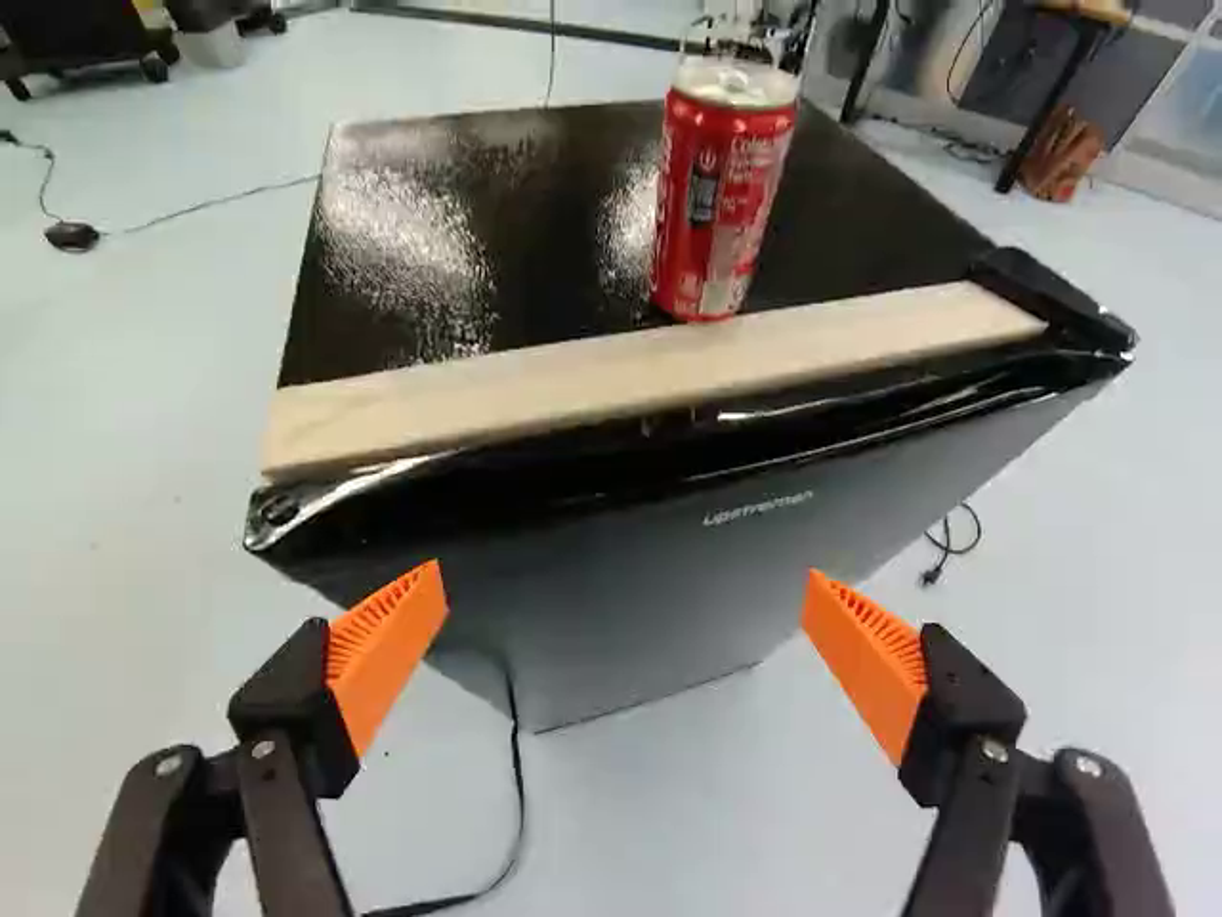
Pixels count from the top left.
Find the true width of the red soda can. Tell me briefly. Answer: I'd estimate 5.5 cm.
Which has the larger distance to the camera, the pale wooden strip or the red soda can? Tell me briefly. Answer: The pale wooden strip, I'd say.
